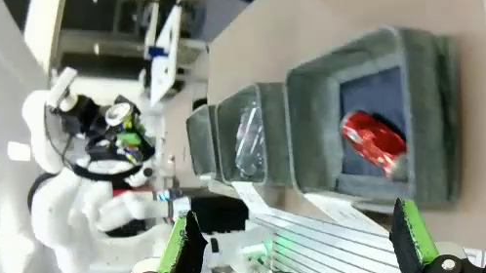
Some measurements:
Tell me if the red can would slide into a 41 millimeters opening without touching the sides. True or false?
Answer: false
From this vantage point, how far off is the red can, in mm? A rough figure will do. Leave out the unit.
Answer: 502
